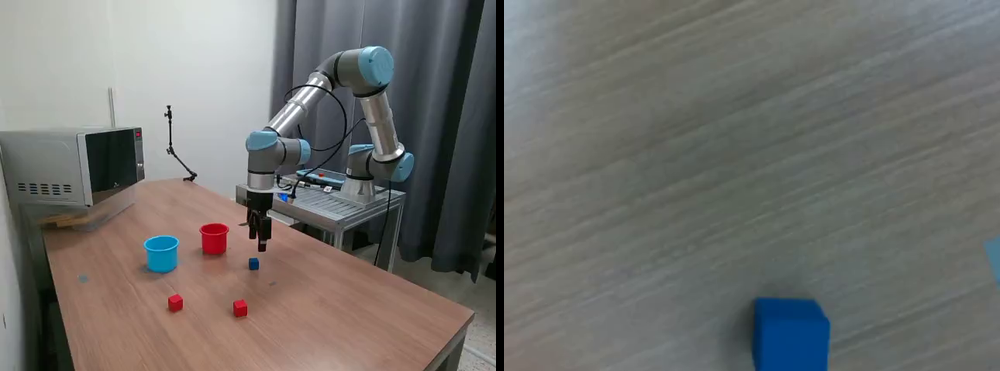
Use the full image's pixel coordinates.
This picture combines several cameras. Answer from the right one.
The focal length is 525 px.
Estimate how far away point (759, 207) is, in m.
0.21
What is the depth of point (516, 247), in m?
0.21
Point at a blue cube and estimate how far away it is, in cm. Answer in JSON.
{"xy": [792, 340], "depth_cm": 19.5}
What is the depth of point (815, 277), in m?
0.22
